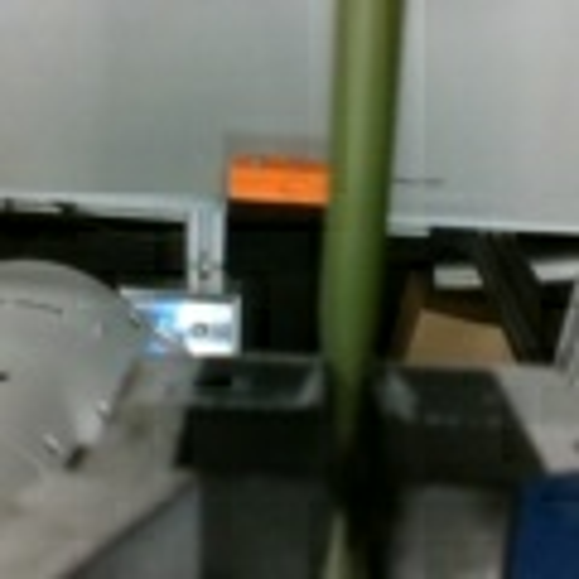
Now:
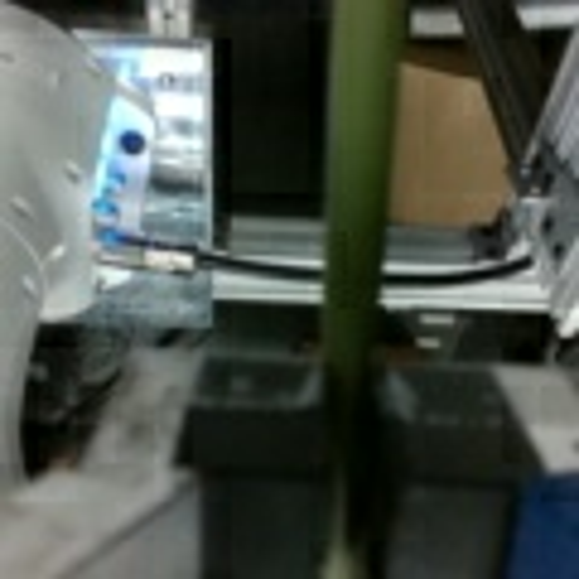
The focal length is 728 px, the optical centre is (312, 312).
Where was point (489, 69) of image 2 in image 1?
[506, 317]
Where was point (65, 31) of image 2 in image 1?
[112, 289]
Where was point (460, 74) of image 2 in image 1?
[481, 321]
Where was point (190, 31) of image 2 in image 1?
[223, 288]
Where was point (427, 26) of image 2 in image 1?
[448, 279]
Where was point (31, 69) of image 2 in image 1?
[78, 323]
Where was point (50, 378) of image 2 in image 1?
out of view
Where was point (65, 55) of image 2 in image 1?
[110, 310]
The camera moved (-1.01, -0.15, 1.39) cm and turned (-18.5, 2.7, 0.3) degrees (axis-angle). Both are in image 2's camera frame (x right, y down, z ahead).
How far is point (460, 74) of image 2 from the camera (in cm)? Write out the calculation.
Same point in image 1: (481, 321)
Lens distortion: small
Corrected for the turn = (481, 321) rotated by (18.5, -2.7, -0.3) degrees = (452, 79)
Shift in x = 452 - 460 = -8 px, too small to triangulate
Estimated depth ≈ 112.9 cm
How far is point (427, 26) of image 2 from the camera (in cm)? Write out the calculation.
Same point in image 1: (448, 279)
Lens distortion: small
Corrected for the turn = (448, 279) rotated by (18.5, -2.7, -0.3) degrees = (420, 32)
Shift in x = 420 - 427 = -7 px, too small to triangulate
Estimated depth ≈ 113.2 cm
